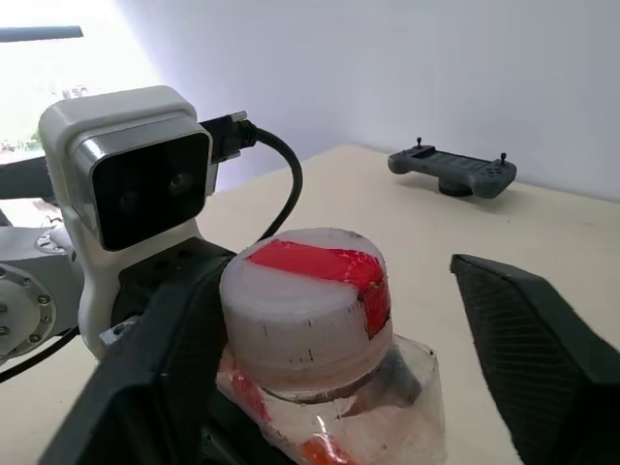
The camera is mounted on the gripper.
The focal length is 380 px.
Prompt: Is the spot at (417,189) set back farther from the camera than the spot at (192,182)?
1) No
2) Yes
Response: 2

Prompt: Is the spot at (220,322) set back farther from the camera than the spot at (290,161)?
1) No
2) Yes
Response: 1

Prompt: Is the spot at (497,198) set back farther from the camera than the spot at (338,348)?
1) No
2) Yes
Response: 2

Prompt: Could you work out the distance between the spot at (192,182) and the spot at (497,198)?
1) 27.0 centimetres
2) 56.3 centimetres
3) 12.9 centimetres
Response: 2

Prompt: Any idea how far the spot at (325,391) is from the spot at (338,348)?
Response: 1.2 centimetres

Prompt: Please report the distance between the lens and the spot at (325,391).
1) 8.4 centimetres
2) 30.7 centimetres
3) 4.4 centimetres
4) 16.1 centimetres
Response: 1

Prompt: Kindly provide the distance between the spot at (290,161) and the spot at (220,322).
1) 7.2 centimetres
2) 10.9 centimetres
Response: 2

